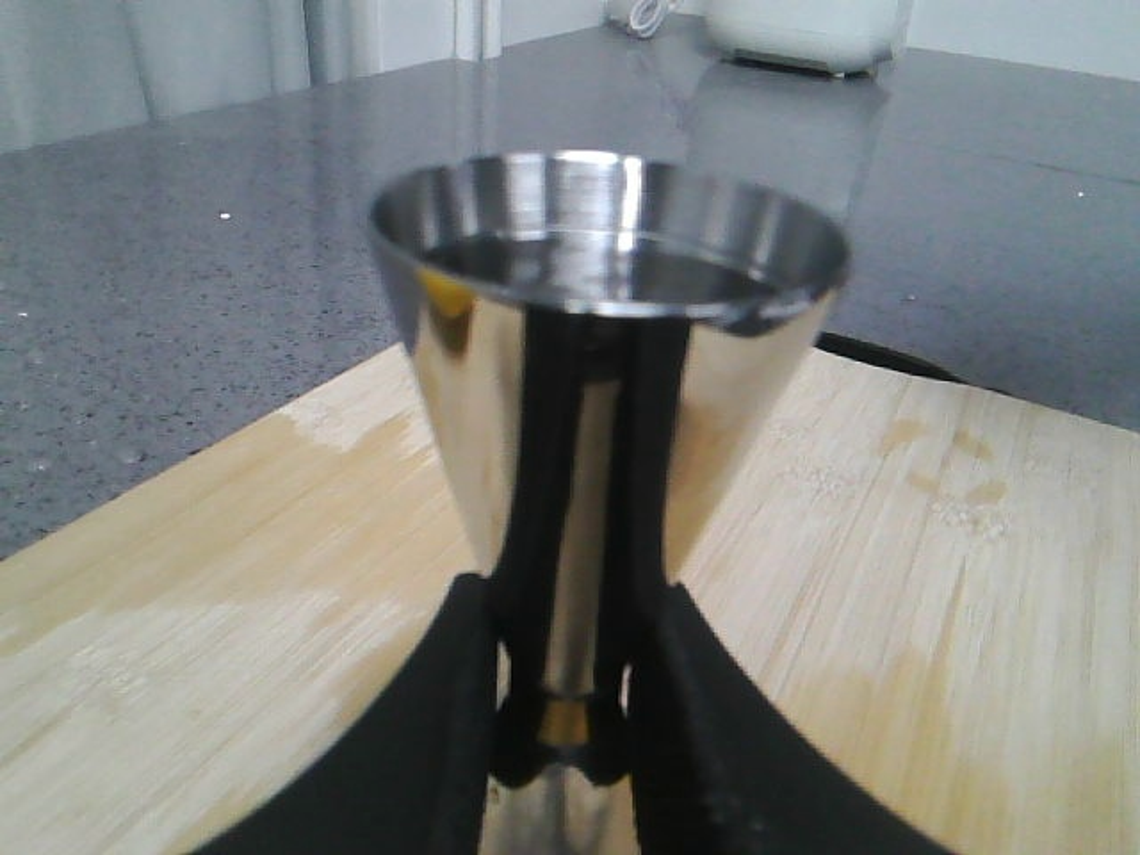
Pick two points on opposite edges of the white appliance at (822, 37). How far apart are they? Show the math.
Physical size ≈ 20.1 cm
Edges: (711, 37), (903, 37)
Size in pixels = 903 - 711 = 192 px
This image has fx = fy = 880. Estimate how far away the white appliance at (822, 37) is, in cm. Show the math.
Distance = focal length × physical size / size in pixels = 880 × 20.1 / 192 = 92.1 cm
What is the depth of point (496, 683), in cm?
8.6
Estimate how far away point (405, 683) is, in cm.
8.2
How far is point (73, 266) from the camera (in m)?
0.38
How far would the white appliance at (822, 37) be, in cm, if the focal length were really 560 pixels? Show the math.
Distance = focal length × physical size / size in pixels = 560 × 20.1 / 192 = 58.6 cm
